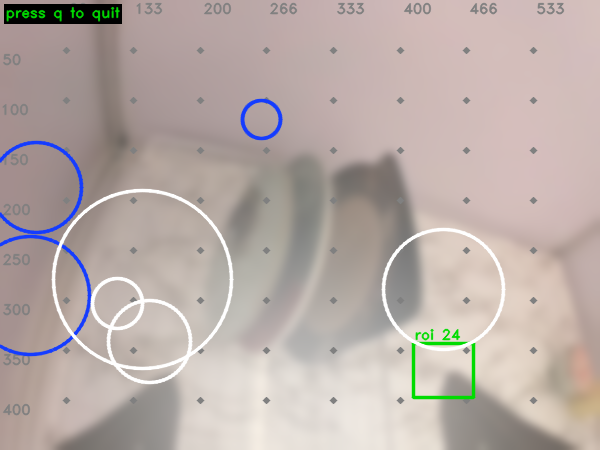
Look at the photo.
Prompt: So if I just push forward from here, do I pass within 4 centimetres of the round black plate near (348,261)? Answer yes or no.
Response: no

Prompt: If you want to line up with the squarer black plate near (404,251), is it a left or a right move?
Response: right

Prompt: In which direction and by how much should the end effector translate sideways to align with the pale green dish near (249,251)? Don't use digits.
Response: left: six centimetres

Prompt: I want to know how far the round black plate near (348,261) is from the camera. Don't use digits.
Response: thirty centimetres

